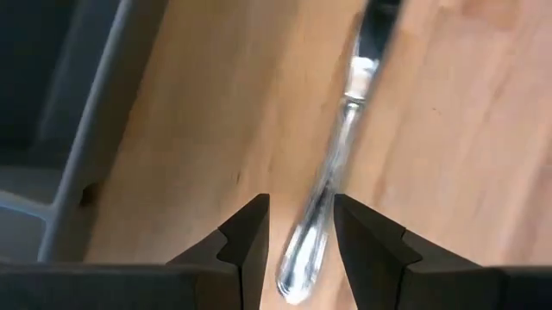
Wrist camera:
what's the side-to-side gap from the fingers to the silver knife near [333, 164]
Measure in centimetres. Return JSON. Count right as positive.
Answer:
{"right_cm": 1.9}
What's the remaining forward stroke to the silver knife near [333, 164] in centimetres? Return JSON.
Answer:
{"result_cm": 4.4}
